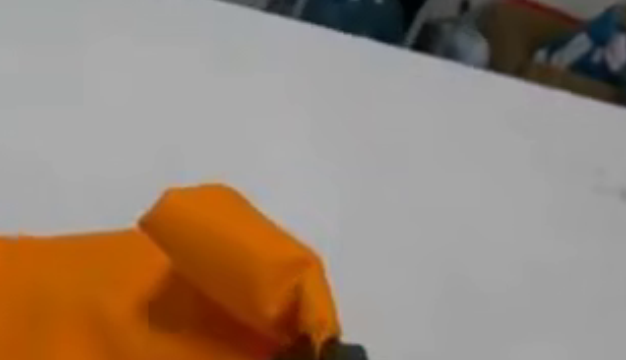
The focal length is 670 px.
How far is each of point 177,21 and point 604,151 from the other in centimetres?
42.7

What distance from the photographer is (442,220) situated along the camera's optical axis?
490 millimetres

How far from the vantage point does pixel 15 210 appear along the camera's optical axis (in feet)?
1.139

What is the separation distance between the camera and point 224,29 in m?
0.547

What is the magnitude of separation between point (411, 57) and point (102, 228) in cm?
37.7

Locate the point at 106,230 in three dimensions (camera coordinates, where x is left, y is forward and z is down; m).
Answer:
(0.111, 0.353, 0.027)

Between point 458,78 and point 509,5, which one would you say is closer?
point 458,78

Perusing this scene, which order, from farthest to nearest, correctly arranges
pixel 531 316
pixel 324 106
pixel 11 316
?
pixel 324 106, pixel 531 316, pixel 11 316

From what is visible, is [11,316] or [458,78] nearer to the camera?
[11,316]

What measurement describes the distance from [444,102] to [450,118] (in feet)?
0.072

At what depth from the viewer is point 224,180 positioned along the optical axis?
42.7 centimetres

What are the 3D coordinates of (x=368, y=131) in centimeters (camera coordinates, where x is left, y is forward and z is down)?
(-4.3, 53.1, -3.8)

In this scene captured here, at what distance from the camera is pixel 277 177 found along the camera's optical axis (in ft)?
1.474

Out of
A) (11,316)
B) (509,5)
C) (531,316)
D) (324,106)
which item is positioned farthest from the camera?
(509,5)

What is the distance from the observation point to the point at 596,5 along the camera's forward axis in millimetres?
2257

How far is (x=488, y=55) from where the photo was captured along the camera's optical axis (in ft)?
6.905

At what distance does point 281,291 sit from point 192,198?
0.176 ft

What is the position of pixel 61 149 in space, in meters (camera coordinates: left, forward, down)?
(0.149, 0.390, -0.018)

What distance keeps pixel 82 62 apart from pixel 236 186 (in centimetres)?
13.9

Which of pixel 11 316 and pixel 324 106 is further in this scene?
pixel 324 106

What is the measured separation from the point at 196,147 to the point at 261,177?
0.154 ft

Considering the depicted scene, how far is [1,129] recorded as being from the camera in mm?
382

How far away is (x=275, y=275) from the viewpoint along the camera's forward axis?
26.4 cm
